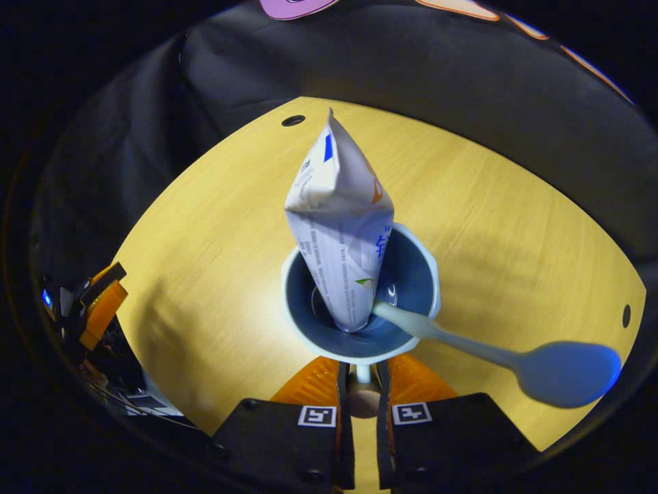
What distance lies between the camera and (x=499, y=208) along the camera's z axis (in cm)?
19.7

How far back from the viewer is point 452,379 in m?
0.13

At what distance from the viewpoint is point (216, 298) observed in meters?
0.21

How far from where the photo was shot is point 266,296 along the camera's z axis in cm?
20.4

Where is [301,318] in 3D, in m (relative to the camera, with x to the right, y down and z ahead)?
(-0.014, 0.038, 0.098)

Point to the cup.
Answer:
[412, 274]

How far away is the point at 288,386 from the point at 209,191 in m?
0.33

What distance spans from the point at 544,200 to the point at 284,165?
38.2 centimetres

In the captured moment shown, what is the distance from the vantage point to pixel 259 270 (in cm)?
21.7

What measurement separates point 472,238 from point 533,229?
96 millimetres

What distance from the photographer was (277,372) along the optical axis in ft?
0.54

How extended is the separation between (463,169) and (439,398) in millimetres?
288

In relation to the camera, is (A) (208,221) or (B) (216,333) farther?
(A) (208,221)

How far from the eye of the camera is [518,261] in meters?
0.16

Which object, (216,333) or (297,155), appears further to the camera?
(297,155)

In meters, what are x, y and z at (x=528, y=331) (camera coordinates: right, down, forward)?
(0.185, 0.091, 0.127)

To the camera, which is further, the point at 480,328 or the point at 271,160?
the point at 271,160

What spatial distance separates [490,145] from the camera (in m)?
0.25

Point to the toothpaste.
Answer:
(341, 226)
